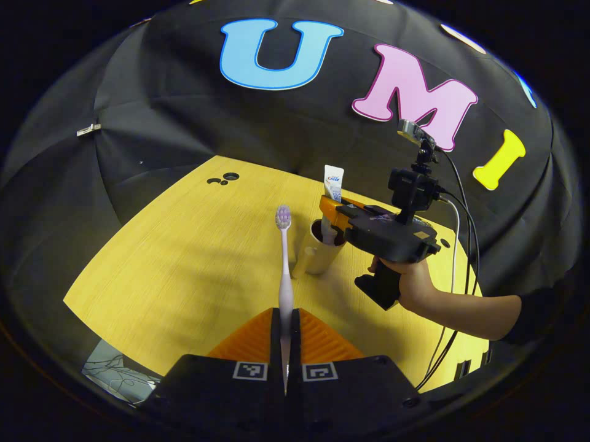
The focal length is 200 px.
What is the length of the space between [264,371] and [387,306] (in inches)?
8.55

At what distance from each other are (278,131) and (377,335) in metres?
0.655

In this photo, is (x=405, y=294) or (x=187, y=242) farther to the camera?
(x=187, y=242)

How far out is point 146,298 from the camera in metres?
0.248

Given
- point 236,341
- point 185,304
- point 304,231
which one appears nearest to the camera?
point 236,341

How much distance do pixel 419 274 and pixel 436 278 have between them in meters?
0.417

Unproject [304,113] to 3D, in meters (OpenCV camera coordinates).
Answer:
(0.030, -0.346, 0.483)

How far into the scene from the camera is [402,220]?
21.8 cm

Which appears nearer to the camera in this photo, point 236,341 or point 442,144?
point 236,341

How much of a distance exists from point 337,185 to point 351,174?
35.6 cm

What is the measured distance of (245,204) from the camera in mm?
513

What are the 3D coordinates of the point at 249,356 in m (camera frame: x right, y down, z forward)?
(-0.021, 0.076, 0.073)

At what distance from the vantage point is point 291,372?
6.1 centimetres

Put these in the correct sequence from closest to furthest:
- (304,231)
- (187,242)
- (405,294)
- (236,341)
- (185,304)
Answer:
1. (236,341)
2. (405,294)
3. (185,304)
4. (187,242)
5. (304,231)

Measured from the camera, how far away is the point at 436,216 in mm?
669

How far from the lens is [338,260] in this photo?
43.7cm

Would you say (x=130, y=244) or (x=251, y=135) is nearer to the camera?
(x=130, y=244)

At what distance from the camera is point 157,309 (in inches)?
9.52

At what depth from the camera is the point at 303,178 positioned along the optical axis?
69.8 centimetres

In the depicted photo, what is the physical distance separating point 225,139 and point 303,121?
0.912ft

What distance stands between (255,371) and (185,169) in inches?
31.19

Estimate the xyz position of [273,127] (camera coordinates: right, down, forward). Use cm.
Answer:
(-6.2, -32.5, 54.1)

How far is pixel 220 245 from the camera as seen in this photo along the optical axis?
38.8 cm
